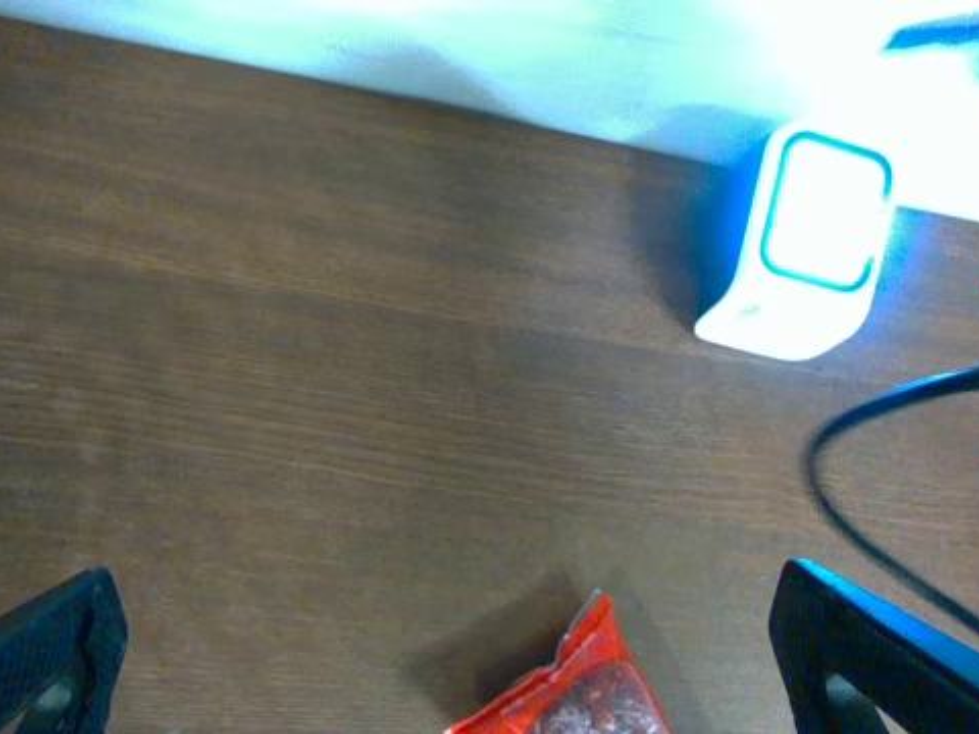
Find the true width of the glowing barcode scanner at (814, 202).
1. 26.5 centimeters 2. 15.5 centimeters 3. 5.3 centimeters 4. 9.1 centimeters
4.
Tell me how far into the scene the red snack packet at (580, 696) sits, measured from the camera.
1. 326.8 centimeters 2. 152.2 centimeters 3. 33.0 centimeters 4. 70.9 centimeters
3.
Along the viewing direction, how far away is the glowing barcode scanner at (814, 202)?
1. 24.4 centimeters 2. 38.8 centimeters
2.
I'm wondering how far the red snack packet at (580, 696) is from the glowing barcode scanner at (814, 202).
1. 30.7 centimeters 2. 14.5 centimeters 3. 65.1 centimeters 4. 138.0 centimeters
1.
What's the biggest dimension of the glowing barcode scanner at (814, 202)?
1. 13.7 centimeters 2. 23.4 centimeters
1.
